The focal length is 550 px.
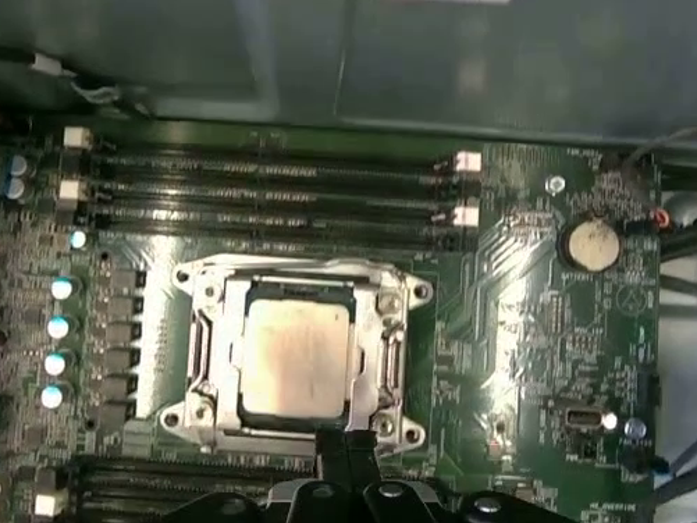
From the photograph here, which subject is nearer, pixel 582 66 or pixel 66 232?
pixel 582 66

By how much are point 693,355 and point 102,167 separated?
0.256m

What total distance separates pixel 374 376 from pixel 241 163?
98 millimetres

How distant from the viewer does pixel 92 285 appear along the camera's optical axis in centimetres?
21.1

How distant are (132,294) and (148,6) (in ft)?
0.369

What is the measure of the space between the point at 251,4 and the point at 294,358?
0.415 ft

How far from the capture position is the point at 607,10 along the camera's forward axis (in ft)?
0.400

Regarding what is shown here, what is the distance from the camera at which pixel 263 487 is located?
0.211 m

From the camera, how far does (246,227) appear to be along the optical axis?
0.707ft

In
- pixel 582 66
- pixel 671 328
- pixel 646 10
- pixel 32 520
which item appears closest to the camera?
pixel 646 10

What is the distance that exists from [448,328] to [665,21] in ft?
0.424

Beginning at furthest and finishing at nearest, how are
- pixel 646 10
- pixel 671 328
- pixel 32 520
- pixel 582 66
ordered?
pixel 671 328
pixel 32 520
pixel 582 66
pixel 646 10

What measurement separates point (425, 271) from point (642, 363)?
0.094m

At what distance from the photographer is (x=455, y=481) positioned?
0.220 m

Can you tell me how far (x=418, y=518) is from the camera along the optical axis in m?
0.104

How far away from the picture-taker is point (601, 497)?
0.224 metres

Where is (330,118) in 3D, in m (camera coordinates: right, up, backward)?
(-0.007, 0.056, -0.214)

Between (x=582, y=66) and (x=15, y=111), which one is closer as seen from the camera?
(x=582, y=66)

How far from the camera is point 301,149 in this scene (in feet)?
0.717

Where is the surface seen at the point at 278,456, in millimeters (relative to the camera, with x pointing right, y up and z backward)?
(-27, -76, -215)

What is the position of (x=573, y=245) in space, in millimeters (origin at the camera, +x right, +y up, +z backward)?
(87, 6, -221)

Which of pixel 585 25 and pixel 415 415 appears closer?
pixel 585 25

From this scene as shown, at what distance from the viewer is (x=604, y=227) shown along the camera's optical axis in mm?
222
